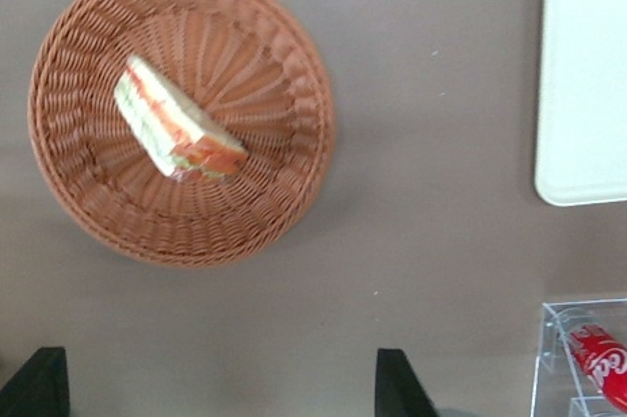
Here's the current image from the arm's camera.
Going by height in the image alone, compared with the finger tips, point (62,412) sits lower.
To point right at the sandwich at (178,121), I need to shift 6.0 centimetres to the left and 6.1 centimetres up.
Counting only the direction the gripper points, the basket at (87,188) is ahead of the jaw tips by 38.6 centimetres.
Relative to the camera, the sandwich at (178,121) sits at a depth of 44.4 centimetres.
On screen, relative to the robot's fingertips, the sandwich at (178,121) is higher.
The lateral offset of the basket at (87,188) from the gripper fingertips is 17.0 centimetres to the left.
